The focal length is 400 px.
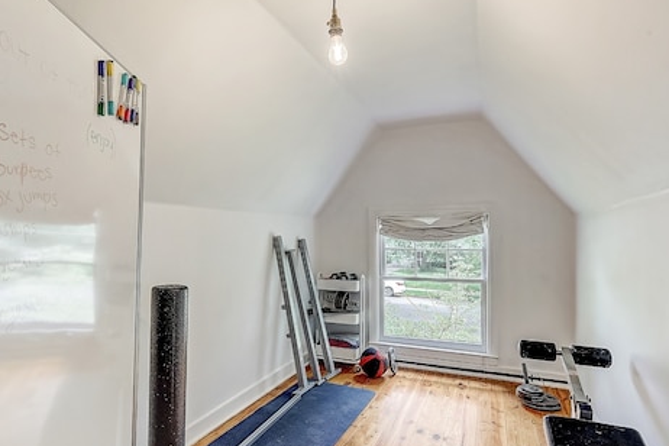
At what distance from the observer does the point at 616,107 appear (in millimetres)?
1499

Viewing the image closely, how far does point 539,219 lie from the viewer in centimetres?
383

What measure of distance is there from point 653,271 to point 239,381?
259 cm

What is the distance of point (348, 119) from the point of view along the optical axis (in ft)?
11.5

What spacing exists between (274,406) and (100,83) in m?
2.65

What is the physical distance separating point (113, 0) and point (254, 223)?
2.08 meters

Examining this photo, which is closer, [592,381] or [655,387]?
[655,387]

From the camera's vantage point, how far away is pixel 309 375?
3854 millimetres

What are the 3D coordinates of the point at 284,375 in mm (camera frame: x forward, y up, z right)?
(3698, -1437, -478)

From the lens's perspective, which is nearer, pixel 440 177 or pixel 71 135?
pixel 71 135

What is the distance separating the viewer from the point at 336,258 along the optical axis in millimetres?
4440

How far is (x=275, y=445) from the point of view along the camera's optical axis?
2.48m

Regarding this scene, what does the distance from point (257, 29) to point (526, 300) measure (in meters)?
3.27

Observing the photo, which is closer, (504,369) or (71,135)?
(71,135)

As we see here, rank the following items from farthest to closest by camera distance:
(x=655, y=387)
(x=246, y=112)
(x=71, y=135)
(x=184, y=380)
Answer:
1. (x=246, y=112)
2. (x=184, y=380)
3. (x=655, y=387)
4. (x=71, y=135)

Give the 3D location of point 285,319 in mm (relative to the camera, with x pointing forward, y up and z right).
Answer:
(3734, -910, -467)

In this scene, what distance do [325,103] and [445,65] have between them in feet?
2.80

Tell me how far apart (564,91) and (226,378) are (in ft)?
8.66

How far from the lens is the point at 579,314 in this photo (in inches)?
138

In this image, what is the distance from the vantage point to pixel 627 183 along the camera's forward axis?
192cm

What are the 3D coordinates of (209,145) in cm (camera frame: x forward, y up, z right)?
(235, 45, -74)

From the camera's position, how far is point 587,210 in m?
3.09

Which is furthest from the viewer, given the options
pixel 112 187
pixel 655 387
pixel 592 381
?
pixel 592 381
